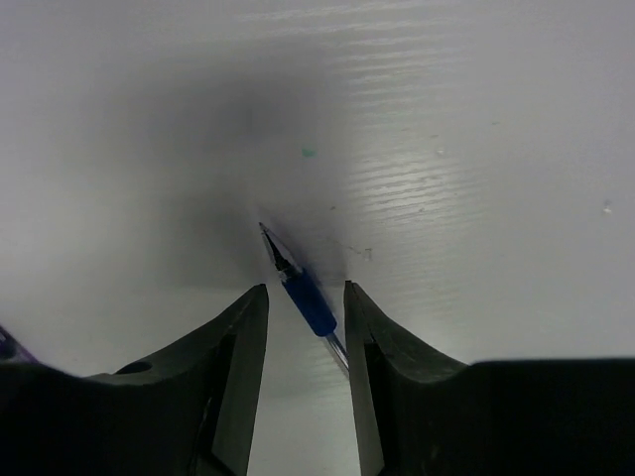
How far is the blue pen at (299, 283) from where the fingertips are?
0.4 centimeters
